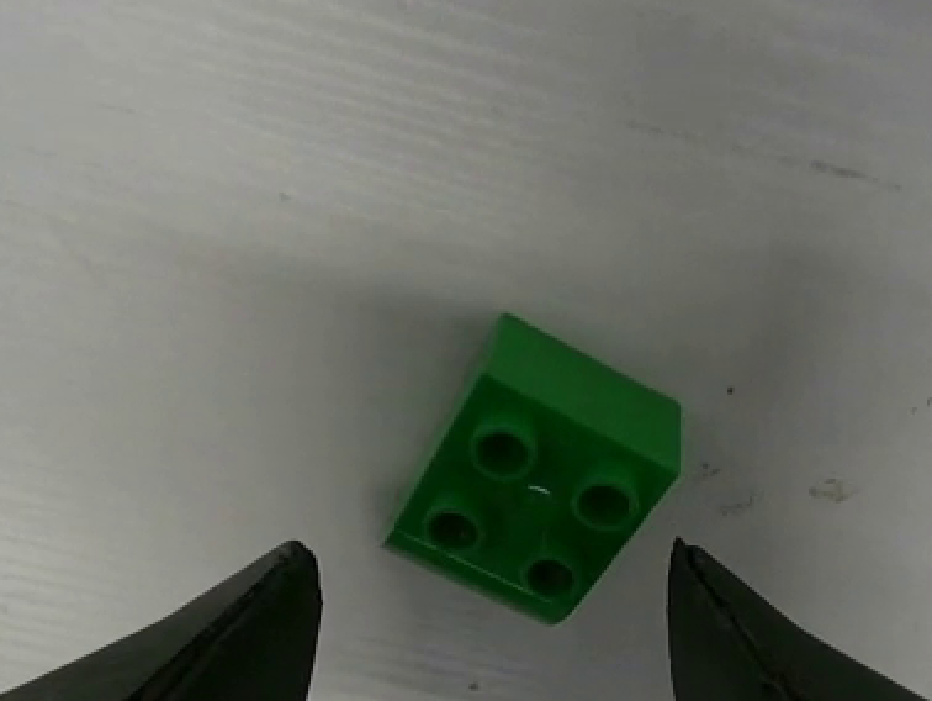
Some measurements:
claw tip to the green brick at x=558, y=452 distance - 23 millimetres
